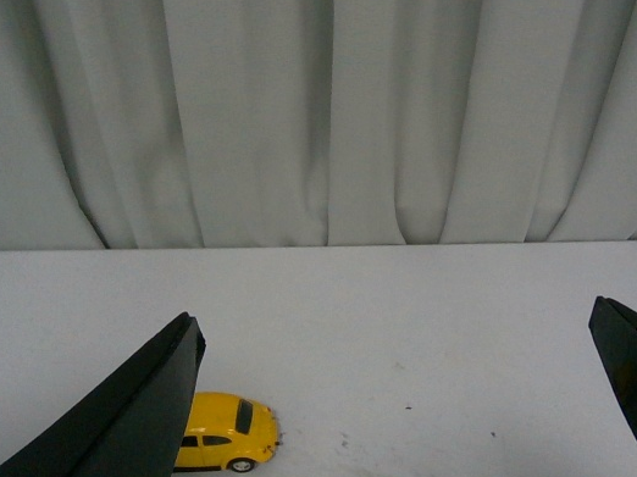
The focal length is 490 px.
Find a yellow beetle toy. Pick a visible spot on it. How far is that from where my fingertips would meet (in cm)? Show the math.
Where the fingertips would meet: at (372, 316), depth ≈ 10.0 cm
Yellow beetle toy: at (227, 433), depth ≈ 32.4 cm
Ahead = object depth - fingertip depth = 32.4 - 10.0 = 22.4 cm
Right of the fingertips ≈ -8.0 cm
Down from the fingertips ≈ 13.0 cm
Distance = sqrt(ahead^2 + right^2 + down^2) = sqrt(22.4^2 + (-8.0)^2 + 13.0^2) = 27.1 cm
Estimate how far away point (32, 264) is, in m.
0.556
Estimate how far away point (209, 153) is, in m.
0.478
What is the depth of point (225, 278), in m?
0.526
